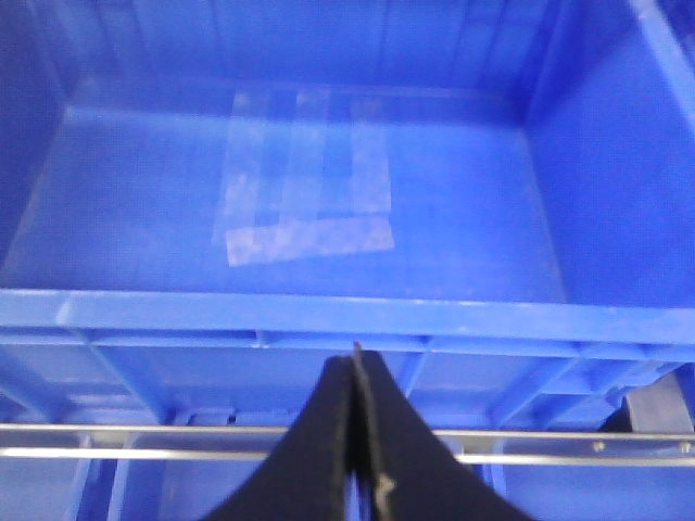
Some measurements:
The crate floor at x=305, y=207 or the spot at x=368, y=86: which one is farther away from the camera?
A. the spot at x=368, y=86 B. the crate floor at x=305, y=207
A
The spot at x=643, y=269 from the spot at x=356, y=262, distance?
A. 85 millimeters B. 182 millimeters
B
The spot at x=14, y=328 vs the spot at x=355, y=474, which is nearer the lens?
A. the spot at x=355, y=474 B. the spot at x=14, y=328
A
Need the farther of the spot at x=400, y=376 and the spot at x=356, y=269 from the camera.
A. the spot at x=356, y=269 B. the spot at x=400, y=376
A
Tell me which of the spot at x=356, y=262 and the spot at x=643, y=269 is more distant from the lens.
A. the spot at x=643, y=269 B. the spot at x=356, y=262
B
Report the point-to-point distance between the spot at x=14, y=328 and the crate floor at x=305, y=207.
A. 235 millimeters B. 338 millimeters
A
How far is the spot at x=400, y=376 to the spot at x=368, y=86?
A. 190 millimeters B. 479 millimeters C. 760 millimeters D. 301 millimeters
D
